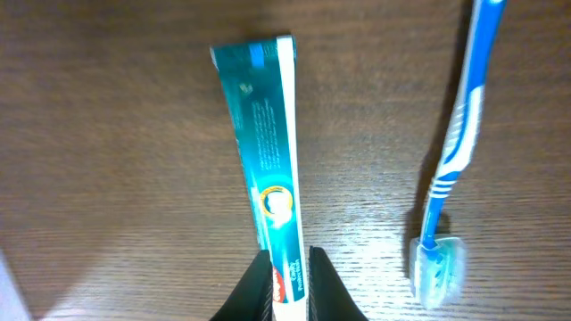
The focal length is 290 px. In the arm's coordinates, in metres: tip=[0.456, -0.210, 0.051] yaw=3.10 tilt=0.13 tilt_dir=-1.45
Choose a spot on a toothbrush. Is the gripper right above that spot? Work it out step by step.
Toothbrush: pixel (437, 249)
Going straight down, the gripper lands at: (285, 194)
Error right in the image ≈ 0.074 m
Error up in the image ≈ -0.020 m
Image right, in the arm's axes = (cos(yaw), sin(yaw)) = (cos(3.10), sin(3.10)) = (-0.999, 0.042)
Image up, in the arm's axes = (-sin(yaw), cos(yaw)) = (-0.042, -0.999)
Move = error right × image right + error up × image up = 0.074 × (-0.999, 0.042) + (-0.020) × (-0.042, -0.999) = (-0.073, 0.023) m
Goal = tip + move = (0.456, -0.210) + (-0.073, 0.023) = (0.383, -0.187) m
Distance to move = √((-0.073)² + 0.023²) = 0.077 m
Lined up (within 0.02 m)? 0.077 ≥ 0.02, so no
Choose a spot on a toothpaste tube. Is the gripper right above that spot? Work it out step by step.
Toothpaste tube: pixel (254, 65)
Going straight down, the gripper lands at: (285, 194)
Error right in the image ≈ -0.012 m
Error up in the image ≈ 0.064 m
Image right, in the arm's axes = (cos(yaw), sin(yaw)) = (cos(3.10), sin(3.10)) = (-0.999, 0.042)
Image up, in the arm's axes = (-sin(yaw), cos(yaw)) = (-0.042, -0.999)
Move = error right × image right + error up × image up = -0.012 × (-0.999, 0.042) + 0.064 × (-0.042, -0.999) = (0.009, -0.064) m
Goal = tip + move = (0.456, -0.210) + (0.009, -0.064) = (0.465, -0.274) m
Distance to move = √(0.009² + (-0.064)²) = 0.065 m
Lined up (within 0.02 m)? 0.065 ≥ 0.02, so no
